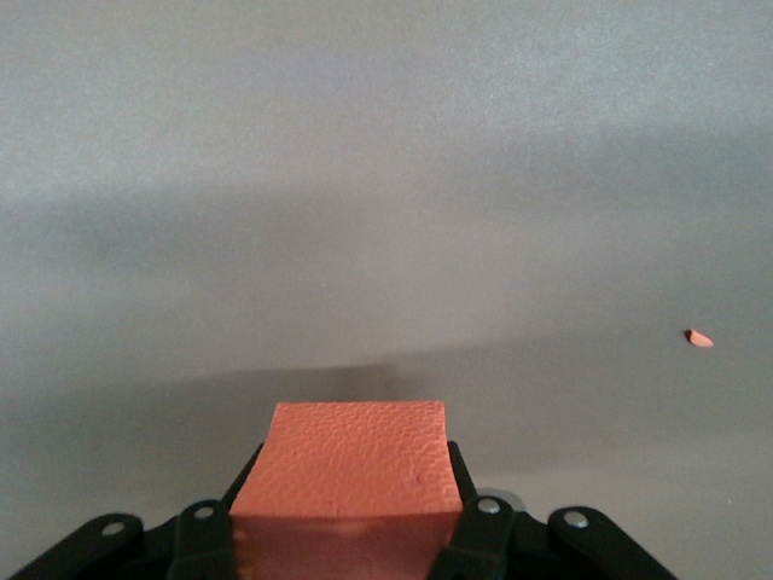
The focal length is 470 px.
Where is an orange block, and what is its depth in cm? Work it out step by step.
Pixel: (347, 496)
Endpoints: (240, 490), (457, 490)
Size in pixels = 457 − 240 = 217 px
Physical size ≈ 5.9 cm
Depth = focal length × physical size / size in pixels = 470 × 5.9 / 217 = 12.8 cm
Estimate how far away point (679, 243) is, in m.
0.210
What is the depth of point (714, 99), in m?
0.194
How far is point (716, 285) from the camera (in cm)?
21.6
